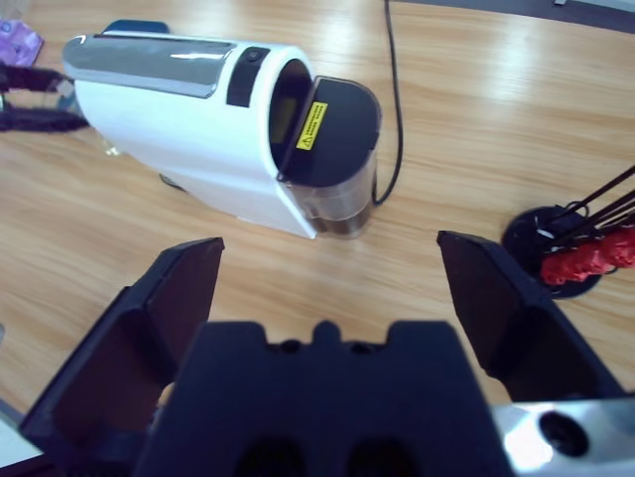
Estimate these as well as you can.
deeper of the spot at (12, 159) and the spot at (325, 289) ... The spot at (12, 159)
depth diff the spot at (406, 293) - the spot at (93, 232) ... -10.5 centimetres
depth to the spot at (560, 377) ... 6.6 centimetres
